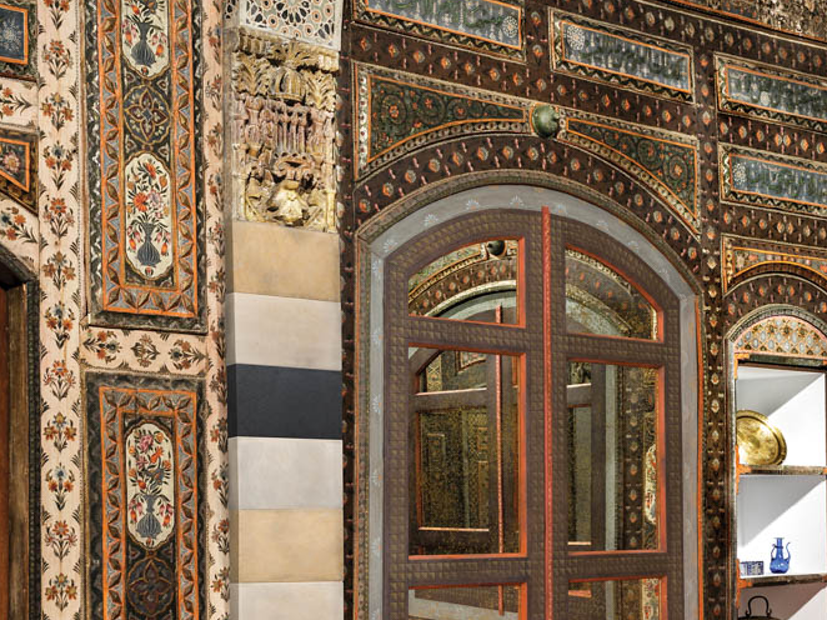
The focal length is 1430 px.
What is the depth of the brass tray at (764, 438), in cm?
750.8
